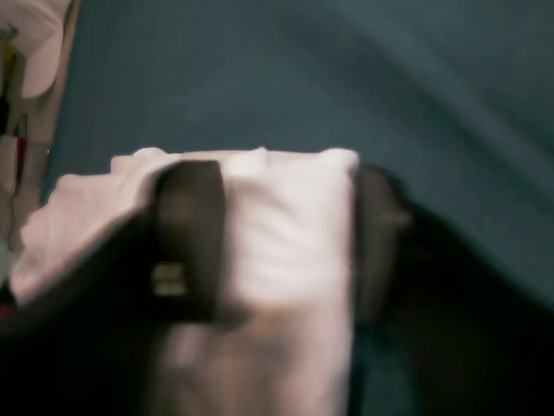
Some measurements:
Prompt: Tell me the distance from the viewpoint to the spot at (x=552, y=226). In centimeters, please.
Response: 8.9

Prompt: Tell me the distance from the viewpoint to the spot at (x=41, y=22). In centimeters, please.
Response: 51.8

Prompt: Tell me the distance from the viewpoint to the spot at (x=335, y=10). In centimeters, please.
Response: 14.8

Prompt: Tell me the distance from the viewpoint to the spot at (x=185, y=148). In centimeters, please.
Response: 22.7

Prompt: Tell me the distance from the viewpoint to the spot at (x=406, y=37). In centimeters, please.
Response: 12.3

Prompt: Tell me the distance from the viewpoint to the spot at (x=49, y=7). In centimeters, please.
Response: 51.7

